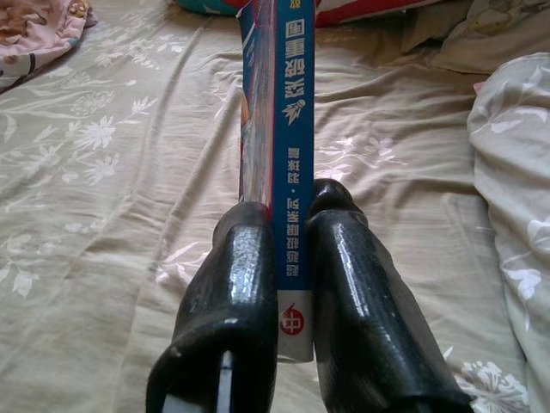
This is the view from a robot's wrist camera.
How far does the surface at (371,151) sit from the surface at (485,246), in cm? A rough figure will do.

21

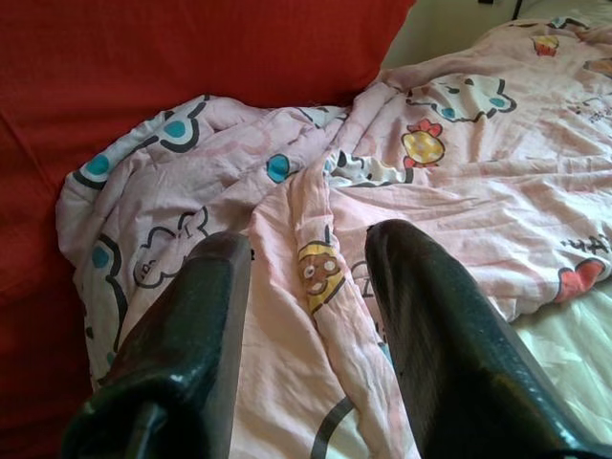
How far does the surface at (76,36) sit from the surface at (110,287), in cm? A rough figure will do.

26

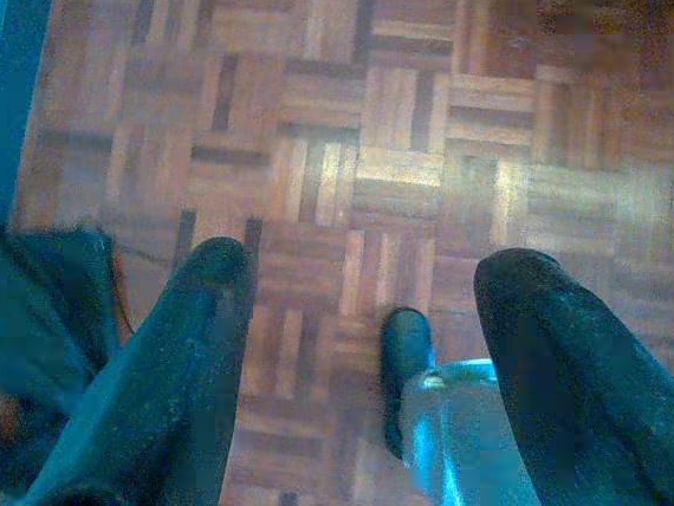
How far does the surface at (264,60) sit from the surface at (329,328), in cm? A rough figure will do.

41

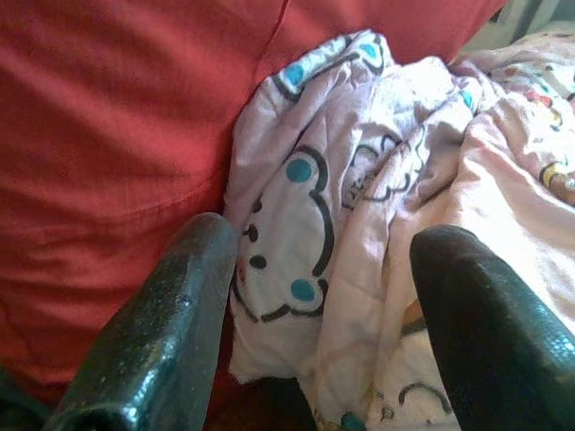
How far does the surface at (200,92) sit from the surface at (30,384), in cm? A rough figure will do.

36

